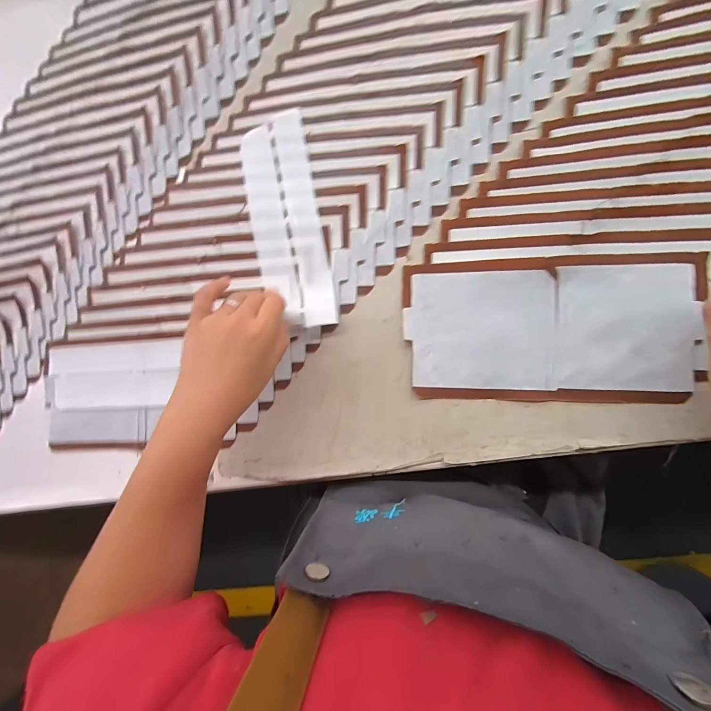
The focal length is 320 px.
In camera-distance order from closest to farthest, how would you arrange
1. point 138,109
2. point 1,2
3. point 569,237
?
1. point 569,237
2. point 138,109
3. point 1,2

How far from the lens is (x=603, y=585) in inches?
7.09

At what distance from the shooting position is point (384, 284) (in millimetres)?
316

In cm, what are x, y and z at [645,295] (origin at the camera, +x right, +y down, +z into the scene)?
(24.0, -5.0, 26.7)

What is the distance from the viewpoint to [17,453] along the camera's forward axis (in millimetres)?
382

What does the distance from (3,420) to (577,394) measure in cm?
62.5

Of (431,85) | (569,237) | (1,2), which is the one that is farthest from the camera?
(1,2)

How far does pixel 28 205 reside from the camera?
37.5 cm

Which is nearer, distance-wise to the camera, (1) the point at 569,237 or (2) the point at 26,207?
(1) the point at 569,237

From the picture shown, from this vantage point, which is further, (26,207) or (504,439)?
(26,207)

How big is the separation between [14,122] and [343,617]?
2.082 ft

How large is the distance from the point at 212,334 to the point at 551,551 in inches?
10.65

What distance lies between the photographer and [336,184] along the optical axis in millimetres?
318

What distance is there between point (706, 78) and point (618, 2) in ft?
0.35

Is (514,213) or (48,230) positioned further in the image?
(48,230)

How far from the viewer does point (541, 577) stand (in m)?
0.18

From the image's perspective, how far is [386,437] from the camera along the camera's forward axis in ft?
1.00

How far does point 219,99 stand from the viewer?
0.36 meters

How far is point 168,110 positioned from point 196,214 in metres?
0.13

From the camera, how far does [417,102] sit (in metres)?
0.31

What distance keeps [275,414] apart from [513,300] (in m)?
0.25

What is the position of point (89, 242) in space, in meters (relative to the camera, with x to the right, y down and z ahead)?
(-0.307, -0.130, 0.372)

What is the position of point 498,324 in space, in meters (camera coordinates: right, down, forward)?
(0.129, -0.028, 0.290)
